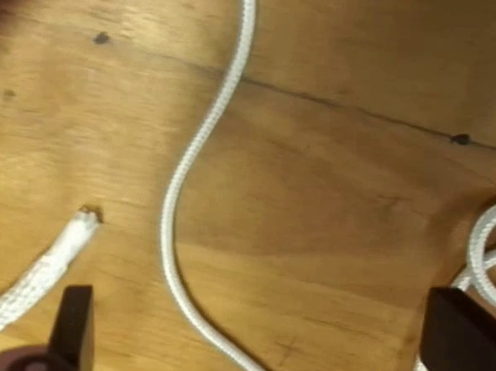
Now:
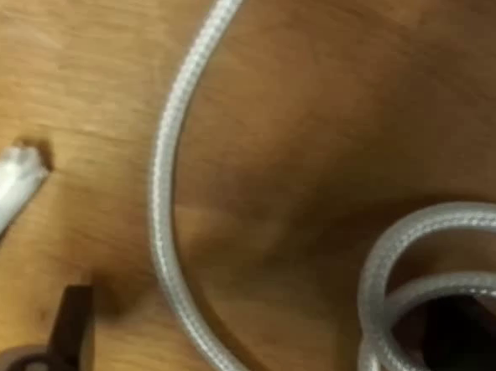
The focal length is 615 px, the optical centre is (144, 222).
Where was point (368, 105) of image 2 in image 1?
[282, 190]
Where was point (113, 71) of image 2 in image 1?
[139, 169]
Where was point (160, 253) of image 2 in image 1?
[167, 271]
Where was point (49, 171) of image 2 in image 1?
[101, 223]
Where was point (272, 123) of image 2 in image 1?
[228, 198]
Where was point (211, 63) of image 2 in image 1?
[193, 166]
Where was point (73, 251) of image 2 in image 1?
[116, 268]
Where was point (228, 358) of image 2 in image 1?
[208, 331]
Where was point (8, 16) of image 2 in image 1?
[79, 139]
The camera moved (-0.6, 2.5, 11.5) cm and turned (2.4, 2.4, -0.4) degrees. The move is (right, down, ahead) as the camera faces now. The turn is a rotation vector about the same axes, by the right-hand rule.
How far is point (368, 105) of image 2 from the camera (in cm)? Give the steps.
Match in image 1: (282, 190)
Lens distortion: small
Without the rotation = (282, 190) rotated by (-2.4, -2.4, 0.4) degrees = (255, 217)
Disparity in x = 255 - 368 = -113 px
Pixels from centre = 255 - 144 = 111 px
Depth = (focal length * move right - pixels from centre * move ahead) / disparity = (615 * (-0.6) - 111 * 11.5) / (-113) = (-369 - 1276.5) / (-113) = -1645.5 / (-113) = 14.6 cm
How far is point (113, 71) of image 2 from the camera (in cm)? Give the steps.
Match in image 1: (139, 169)
Lens distortion: small
Without the rotation = (139, 169) rotated by (-2.4, -2.4, 0.4) degrees = (114, 195)
Disparity in y = 195 - 71 = 124 px
Pixels from centre = 195 - 222 = -27 px
Depth = (focal length * move down - pixels from centre * move ahead) / disparity = (615 * 2.5 - (-27) * 11.5) / 124 = (1537.5 - (-310.5)) / 124 = 1848 / 124 = 14.9 cm
